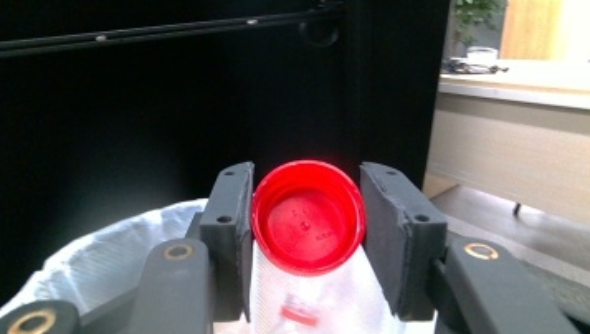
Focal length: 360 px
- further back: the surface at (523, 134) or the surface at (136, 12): The surface at (523, 134).
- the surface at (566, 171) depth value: 1.49 meters.
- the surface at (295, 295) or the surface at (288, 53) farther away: The surface at (288, 53).
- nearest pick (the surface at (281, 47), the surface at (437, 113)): The surface at (281, 47).
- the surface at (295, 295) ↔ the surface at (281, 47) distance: 1.42 meters.
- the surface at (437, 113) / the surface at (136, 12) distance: 1.47 meters.
